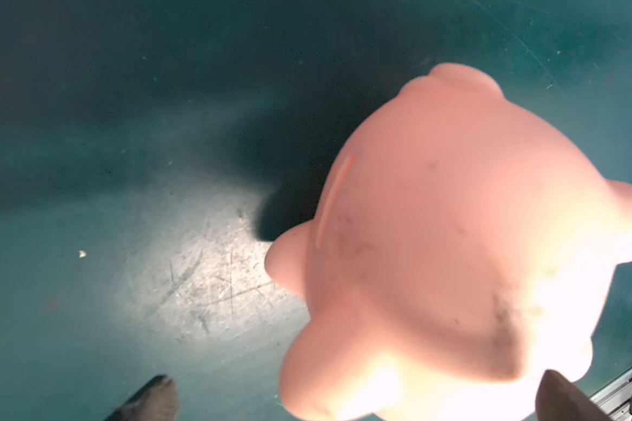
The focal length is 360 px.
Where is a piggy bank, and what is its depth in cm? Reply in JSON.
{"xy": [465, 240], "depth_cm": 9.2}
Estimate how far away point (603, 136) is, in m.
0.248
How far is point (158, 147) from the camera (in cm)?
13.7
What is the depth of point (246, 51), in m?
0.140
